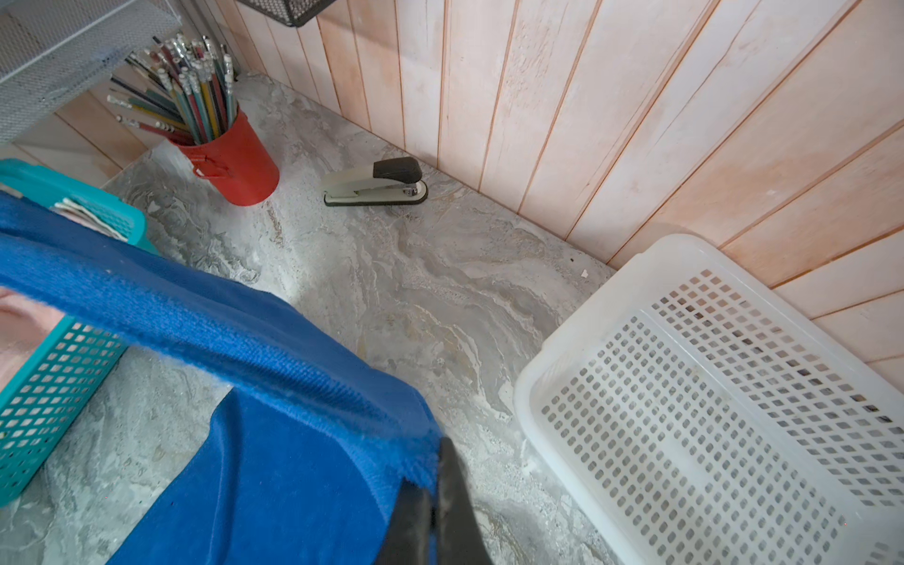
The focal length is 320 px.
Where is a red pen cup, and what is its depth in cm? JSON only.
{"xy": [230, 161], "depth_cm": 41.8}
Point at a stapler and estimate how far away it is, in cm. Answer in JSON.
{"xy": [387, 181], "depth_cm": 44.2}
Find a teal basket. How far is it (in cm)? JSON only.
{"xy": [61, 369], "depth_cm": 33.2}
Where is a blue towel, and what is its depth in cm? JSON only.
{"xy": [287, 487], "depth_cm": 34.3}
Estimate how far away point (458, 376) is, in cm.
38.1
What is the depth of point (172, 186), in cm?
50.6
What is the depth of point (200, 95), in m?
0.354
